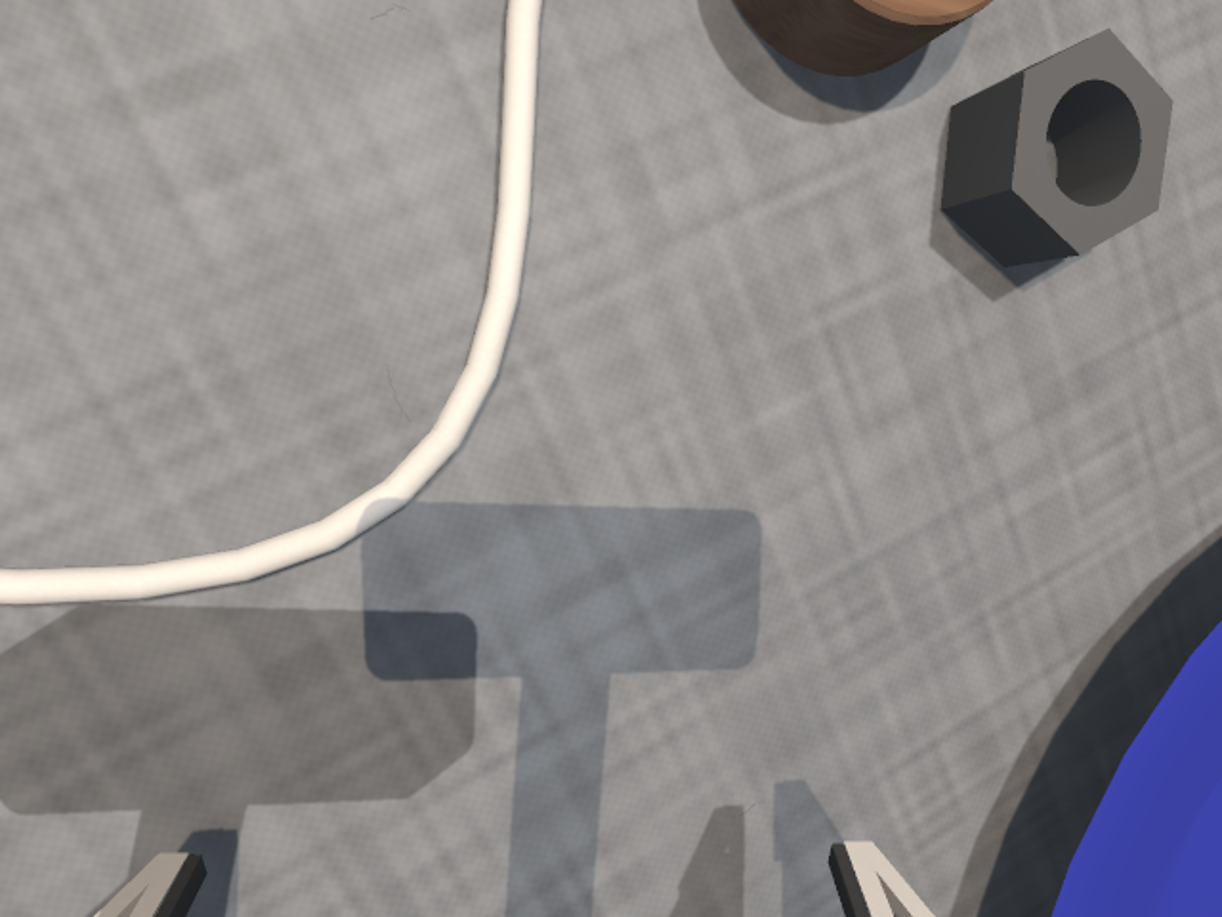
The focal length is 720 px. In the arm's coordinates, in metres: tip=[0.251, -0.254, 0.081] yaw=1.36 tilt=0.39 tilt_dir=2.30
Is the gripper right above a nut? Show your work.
Nut: at (1087, 142)
Where the gripper would land: (504, 777)
Error right in the picture ≈ 0.109 m
Error up in the picture ≈ 0.114 m
Picture right, in the arm's axes = (cos(yaw), sin(yaw)) = (cos(1.36), sin(1.36)) = (0.209, 0.978)
Picture up, in the arm's axes = (-sin(yaw), cos(yaw)) = (-0.978, 0.209)
Move = error right × picture right + error up × picture up = 0.109 × (0.209, 0.978) + 0.114 × (-0.978, 0.209) = (-0.089, 0.130) m
New position = tip + move = (0.251, -0.254) + (-0.089, 0.130) = (0.162, -0.124) m
Distance to move = √((-0.089)² + 0.130²) = 0.158 m
Lined up (within 0.02 m)? 0.158 ≥ 0.02, so no
